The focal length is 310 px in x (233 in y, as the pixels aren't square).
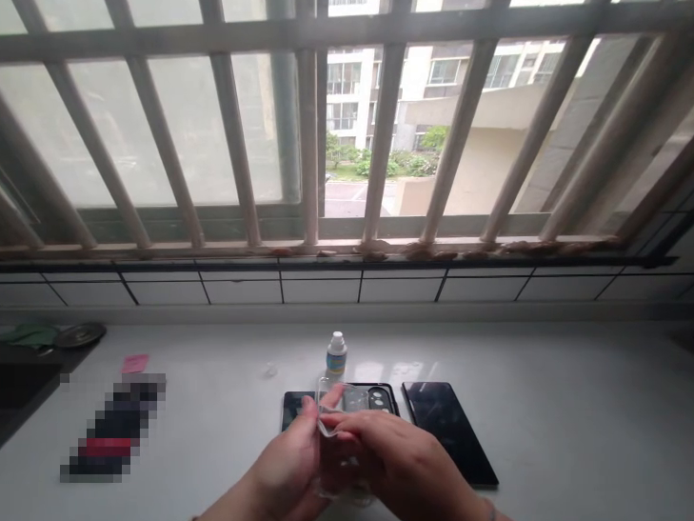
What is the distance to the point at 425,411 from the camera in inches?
17.02

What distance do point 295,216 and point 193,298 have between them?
0.31m

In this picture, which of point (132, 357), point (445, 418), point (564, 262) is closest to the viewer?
point (445, 418)

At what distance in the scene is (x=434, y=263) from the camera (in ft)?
1.89

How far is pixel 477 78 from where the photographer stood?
418 millimetres

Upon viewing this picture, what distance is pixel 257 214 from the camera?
49.7cm

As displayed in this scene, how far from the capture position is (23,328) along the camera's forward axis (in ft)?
1.64

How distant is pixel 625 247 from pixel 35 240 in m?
1.02

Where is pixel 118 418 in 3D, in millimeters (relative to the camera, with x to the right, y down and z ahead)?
(-314, 292, 356)

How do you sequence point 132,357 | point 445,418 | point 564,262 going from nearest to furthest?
point 445,418 < point 132,357 < point 564,262

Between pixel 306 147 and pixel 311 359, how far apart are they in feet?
1.49

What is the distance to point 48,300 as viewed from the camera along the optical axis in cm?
53.7

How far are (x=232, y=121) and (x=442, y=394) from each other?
1.950ft

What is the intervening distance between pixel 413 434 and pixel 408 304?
366 mm

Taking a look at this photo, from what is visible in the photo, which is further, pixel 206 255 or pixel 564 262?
pixel 564 262

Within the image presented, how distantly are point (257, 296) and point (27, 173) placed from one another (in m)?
0.45

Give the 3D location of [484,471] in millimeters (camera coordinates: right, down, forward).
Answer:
(161, 333, 365)

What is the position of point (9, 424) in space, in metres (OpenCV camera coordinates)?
(-0.505, 0.328, 0.359)

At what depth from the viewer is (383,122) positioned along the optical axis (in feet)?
1.43

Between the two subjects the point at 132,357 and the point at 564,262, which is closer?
the point at 132,357

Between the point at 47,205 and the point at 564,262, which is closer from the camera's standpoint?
the point at 47,205

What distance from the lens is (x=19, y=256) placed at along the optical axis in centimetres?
48.1

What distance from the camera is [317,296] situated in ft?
1.95
